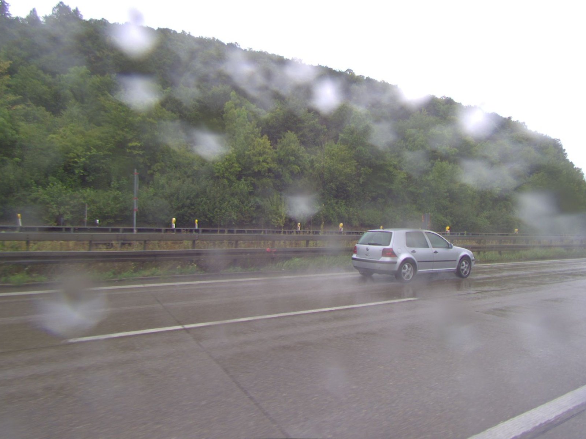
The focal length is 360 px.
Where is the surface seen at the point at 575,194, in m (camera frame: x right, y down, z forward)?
(62.42, -5.44, 79.87)

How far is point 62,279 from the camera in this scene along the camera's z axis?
8.39m

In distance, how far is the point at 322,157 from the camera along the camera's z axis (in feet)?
165

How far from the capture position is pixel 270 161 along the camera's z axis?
40.0m

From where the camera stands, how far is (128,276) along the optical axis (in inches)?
355

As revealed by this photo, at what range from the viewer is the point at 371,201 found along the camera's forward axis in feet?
160

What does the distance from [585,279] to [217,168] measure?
32.8m

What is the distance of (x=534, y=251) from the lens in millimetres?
19194

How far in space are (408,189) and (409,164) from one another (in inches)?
145

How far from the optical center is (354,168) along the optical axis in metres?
50.1

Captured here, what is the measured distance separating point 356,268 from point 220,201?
28.5 meters

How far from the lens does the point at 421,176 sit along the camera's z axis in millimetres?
54082

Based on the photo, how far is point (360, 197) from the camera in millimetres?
47871

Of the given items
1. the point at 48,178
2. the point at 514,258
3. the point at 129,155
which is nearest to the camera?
the point at 514,258

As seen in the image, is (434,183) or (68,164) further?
(434,183)

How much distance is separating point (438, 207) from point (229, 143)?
35.3 metres

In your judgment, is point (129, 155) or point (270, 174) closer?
point (129, 155)

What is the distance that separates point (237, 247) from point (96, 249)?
148 inches

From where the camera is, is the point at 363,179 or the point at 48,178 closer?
the point at 48,178

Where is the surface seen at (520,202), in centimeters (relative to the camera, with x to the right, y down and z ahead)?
(4383, -317, 6942)

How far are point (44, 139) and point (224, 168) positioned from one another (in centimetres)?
1648

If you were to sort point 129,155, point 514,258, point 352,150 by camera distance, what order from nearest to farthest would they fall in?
1. point 514,258
2. point 129,155
3. point 352,150

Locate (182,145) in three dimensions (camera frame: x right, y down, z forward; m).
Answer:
(-12.00, -7.76, 39.08)
